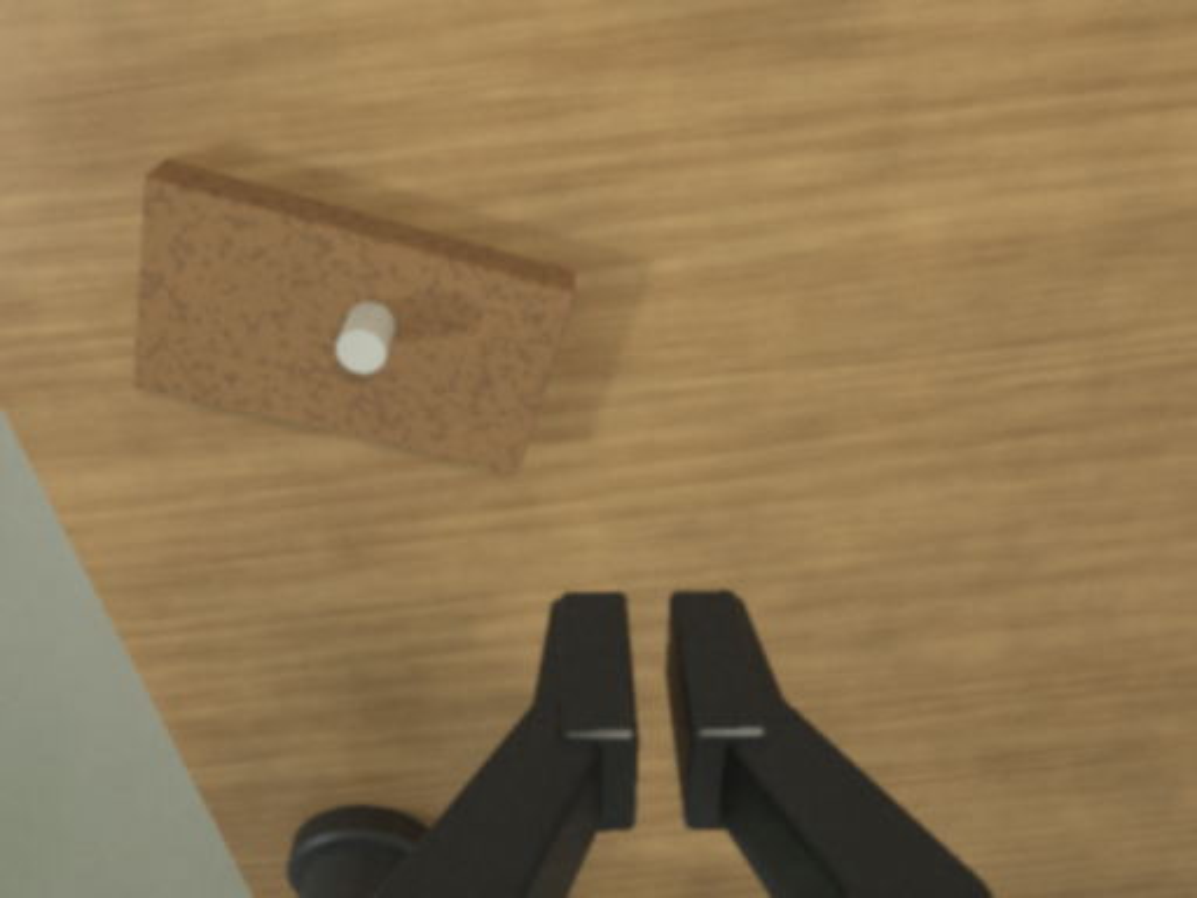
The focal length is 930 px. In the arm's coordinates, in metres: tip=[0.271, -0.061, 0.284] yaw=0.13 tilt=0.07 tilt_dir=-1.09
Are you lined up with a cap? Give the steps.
Cap: pixel (365, 337)
Going straight down, the gripper lands at: (583, 148)
Offset right in the picture ≈ -0.081 m
Offset up in the picture ≈ -0.055 m
Picture right, in the arm's axes = (cos(yaw), sin(yaw)) = (cos(0.13), sin(0.13)) = (0.992, 0.130)
Picture up, in the arm's axes = (-sin(yaw), cos(yaw)) = (-0.130, 0.992)
Move = offset right · picture right + offset up · picture up = -0.081 · (0.992, 0.130) + (-0.055) · (-0.130, 0.992) = (-0.073, -0.065) m
New position = tip + move = (0.271, -0.061) + (-0.073, -0.065) = (0.198, -0.126) m
Distance to move = √((-0.073)² + (-0.065)²) = 0.098 m
Lined up (within 0.02 m)? 0.098 ≥ 0.02, so no
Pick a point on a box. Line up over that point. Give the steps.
Box: pixel (288, 298)
Going straight down, the gripper lands at: (583, 148)
Offset right in the picture ≈ -0.113 m
Offset up in the picture ≈ -0.049 m
Picture right, in the arm's axes = (cos(yaw), sin(yaw)) = (cos(0.13), sin(0.13)) = (0.992, 0.130)
Picture up, in the arm's axes = (-sin(yaw), cos(yaw)) = (-0.130, 0.992)
Move = offset right · picture right + offset up · picture up = -0.113 · (0.992, 0.130) + (-0.049) · (-0.130, 0.992) = (-0.106, -0.063) m
New position = tip + move = (0.271, -0.061) + (-0.106, -0.063) = (0.165, -0.124) m
Distance to move = √((-0.106)² + (-0.063)²) = 0.123 m
Lined up before moving (within 0.02 m)? 0.123 ≥ 0.02, so no
